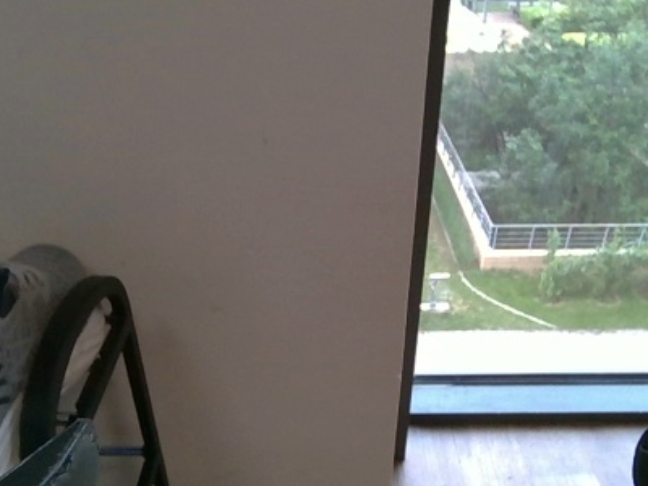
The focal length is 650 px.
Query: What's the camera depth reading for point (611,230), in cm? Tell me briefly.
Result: Point (611,230) sits 101.6 cm from the camera.
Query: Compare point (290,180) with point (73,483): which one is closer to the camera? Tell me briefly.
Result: Comparing point (290,180) and point (73,483), the smaller distance from the camera belongs to point (73,483).
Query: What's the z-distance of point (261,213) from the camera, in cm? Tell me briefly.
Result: In camera coordinates, point (261,213) has a depth of 55.9 cm.
